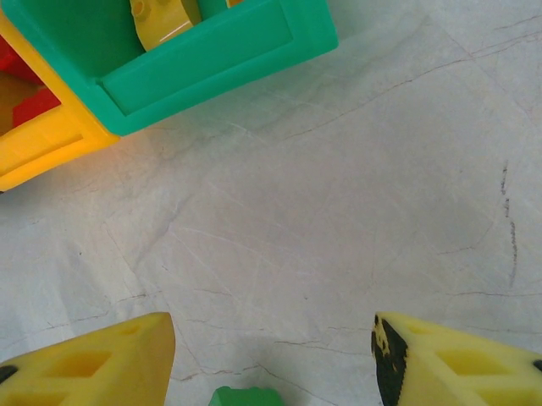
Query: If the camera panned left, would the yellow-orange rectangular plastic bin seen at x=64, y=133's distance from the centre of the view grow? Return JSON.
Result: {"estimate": "no"}
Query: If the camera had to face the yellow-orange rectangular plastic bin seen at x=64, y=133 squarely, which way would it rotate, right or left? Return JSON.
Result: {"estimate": "left"}
